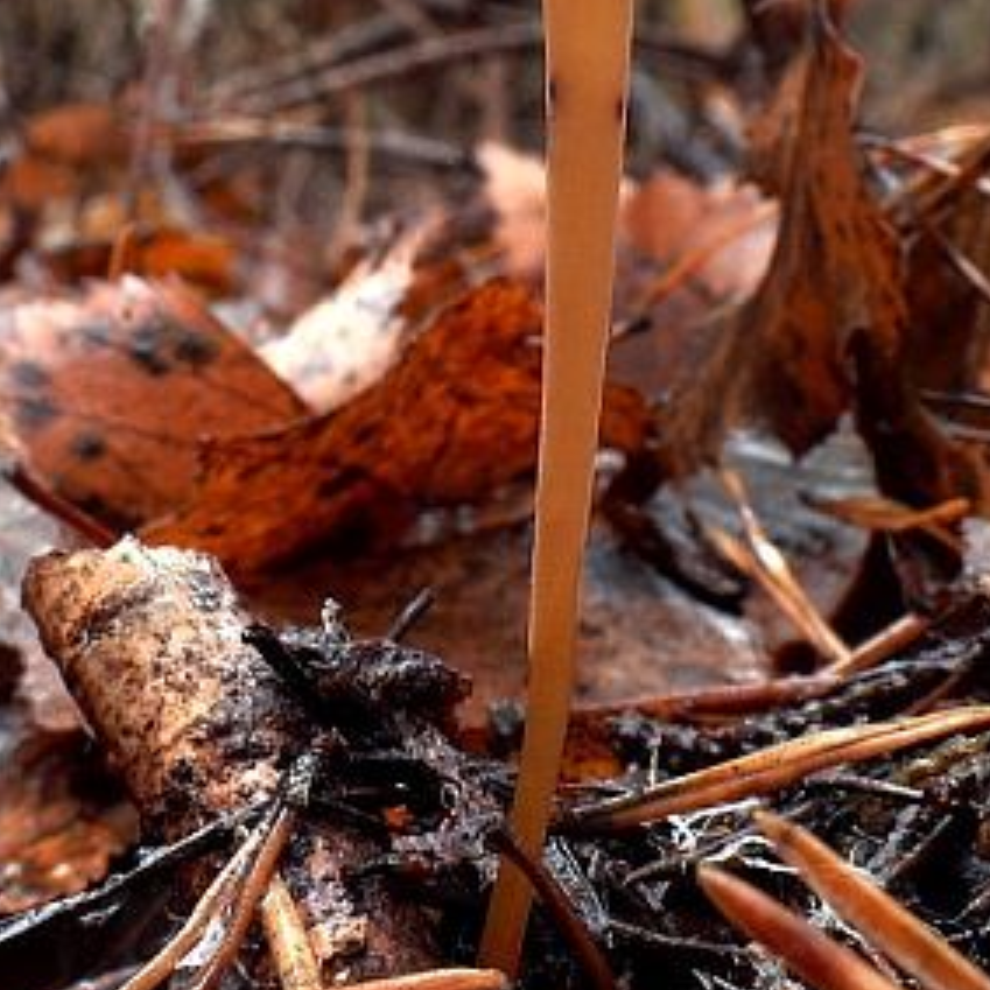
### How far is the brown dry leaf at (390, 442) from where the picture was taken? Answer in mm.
178 millimetres.

